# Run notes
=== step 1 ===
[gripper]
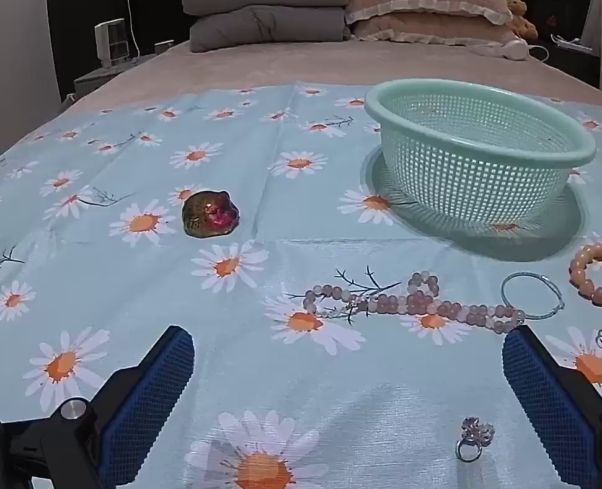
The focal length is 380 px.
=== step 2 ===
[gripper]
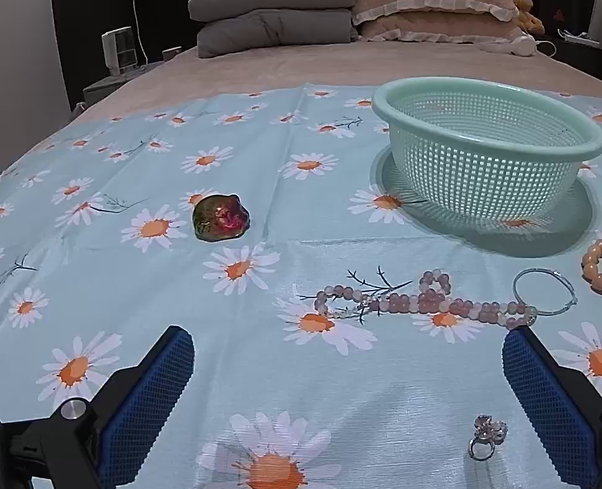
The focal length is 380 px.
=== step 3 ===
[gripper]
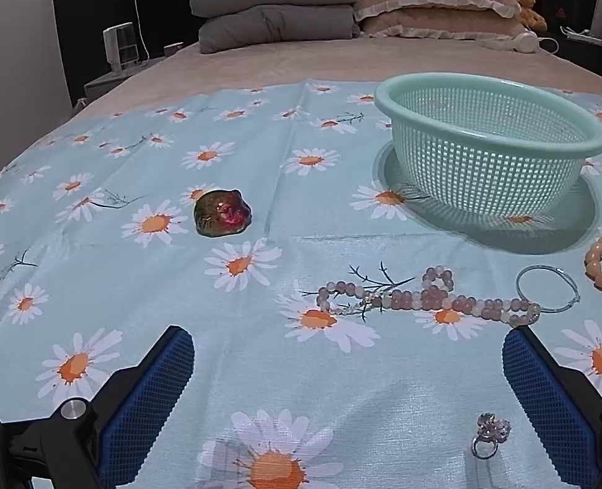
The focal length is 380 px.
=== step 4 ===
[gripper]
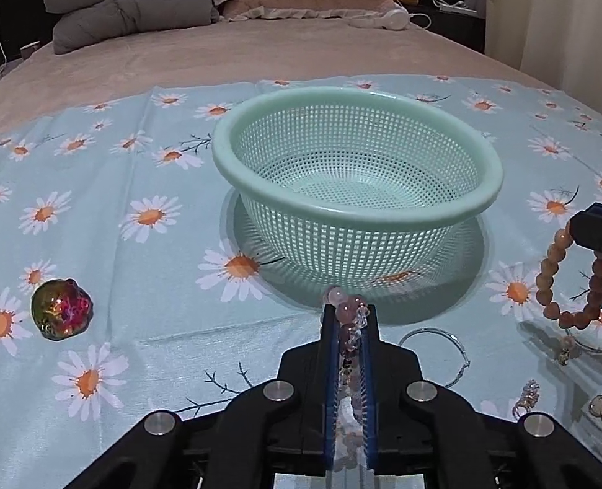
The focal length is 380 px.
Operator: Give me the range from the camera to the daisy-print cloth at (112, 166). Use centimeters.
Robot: 36.5 cm
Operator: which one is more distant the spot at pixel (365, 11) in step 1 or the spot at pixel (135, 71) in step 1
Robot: The spot at pixel (365, 11) in step 1
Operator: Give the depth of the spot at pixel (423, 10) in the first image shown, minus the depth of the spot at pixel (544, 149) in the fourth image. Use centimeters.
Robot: 76.5 cm
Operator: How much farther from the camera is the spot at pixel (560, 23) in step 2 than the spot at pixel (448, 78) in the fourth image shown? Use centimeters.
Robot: 71.4 cm
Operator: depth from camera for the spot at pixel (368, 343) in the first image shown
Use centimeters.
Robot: 20.0 cm
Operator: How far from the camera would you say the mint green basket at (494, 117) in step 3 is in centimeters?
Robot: 35.9 cm
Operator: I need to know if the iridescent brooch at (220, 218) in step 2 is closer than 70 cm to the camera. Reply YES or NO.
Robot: YES
